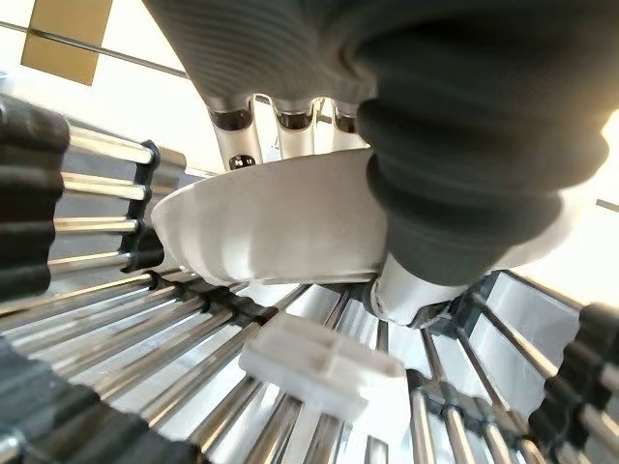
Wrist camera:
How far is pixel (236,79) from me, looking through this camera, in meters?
0.081 meters
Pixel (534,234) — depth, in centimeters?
6.0 centimeters
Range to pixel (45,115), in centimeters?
7.9 centimeters
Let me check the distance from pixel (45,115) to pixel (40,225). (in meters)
0.031 meters
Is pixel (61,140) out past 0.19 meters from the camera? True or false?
false
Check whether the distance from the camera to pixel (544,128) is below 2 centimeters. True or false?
false
